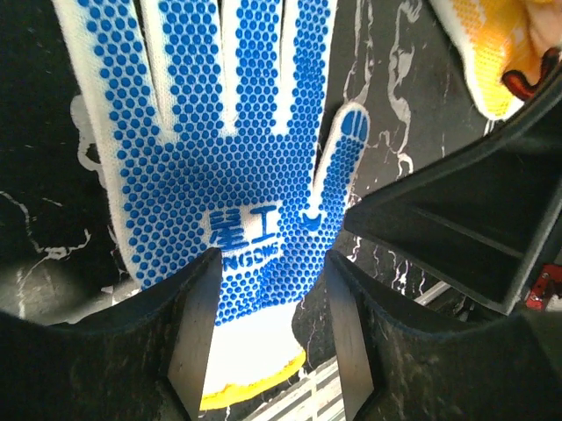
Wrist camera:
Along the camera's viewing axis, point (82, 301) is 13.6 cm out.
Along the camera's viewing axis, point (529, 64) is 27.1 cm out.
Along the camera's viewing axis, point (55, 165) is 11.7 cm out.
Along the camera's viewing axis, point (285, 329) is 18.9 cm out.
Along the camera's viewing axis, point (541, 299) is 12.5 cm out.
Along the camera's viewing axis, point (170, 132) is 13.2 cm out.
